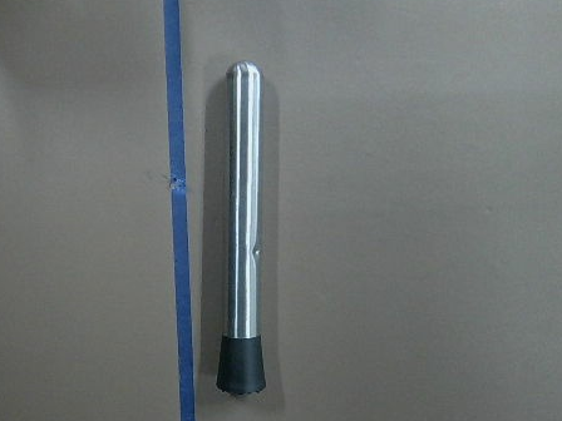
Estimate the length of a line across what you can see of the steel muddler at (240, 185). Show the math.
Actual size ≈ 20.8 cm
Endpoints: (240, 63), (240, 395)
Size in pixels = 395 - 63 = 332 px
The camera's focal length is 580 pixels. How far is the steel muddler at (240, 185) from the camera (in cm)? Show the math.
Depth = focal length × actual size / size in pixels = 580 × 20.8 / 332 = 36.3 cm
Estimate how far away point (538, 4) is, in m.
0.38
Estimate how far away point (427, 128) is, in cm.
38.2
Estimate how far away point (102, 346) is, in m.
0.39
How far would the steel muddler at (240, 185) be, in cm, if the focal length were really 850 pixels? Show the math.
Depth = focal length × actual size / size in pixels = 850 × 20.8 / 332 = 53.3 cm
